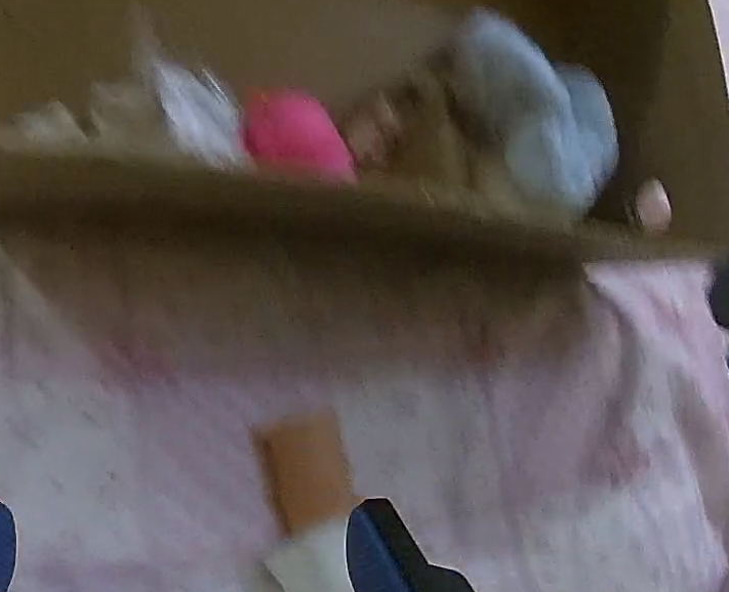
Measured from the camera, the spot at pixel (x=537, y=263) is 0.277m away.
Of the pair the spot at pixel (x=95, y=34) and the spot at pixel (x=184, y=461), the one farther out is the spot at pixel (x=95, y=34).
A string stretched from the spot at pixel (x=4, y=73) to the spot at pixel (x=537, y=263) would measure 0.232m.
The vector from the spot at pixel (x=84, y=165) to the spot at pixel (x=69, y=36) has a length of 0.114m.
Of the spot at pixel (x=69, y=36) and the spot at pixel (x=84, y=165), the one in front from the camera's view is the spot at pixel (x=84, y=165).
